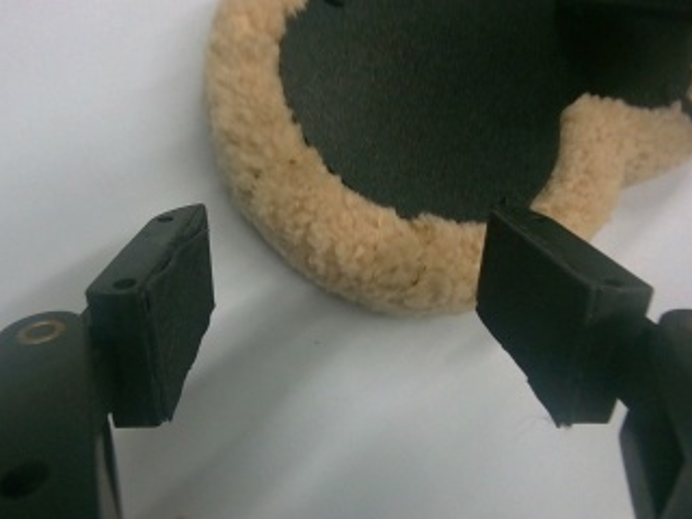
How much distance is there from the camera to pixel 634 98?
168 mm

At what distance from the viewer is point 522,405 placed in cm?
14.6

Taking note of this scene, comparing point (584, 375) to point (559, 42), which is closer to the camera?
point (584, 375)

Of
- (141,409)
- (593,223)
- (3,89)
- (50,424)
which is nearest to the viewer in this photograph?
(50,424)

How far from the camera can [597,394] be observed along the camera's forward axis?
82 millimetres

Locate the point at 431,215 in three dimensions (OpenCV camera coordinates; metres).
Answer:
(0.024, -0.012, 0.134)

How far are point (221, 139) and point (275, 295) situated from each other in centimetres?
4.5

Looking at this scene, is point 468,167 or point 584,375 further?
point 468,167

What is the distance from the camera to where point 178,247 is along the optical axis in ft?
0.279

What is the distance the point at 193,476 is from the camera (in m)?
0.111

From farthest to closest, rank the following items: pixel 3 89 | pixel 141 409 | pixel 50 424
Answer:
1. pixel 3 89
2. pixel 141 409
3. pixel 50 424

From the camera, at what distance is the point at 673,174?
0.661ft

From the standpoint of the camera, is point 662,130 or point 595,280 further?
point 662,130

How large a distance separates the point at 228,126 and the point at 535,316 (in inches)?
3.48

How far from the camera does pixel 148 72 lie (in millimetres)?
139

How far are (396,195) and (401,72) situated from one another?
4.2 cm

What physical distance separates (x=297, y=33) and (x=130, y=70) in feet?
0.169

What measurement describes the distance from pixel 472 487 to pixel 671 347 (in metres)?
0.082

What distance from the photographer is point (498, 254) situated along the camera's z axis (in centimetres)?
10.1

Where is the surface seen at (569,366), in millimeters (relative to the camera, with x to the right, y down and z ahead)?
(38, 18, 82)

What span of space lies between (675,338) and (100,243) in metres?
0.124

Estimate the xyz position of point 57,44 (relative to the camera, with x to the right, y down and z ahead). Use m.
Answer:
(-0.085, -0.064, 0.132)

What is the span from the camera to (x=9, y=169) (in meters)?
0.117
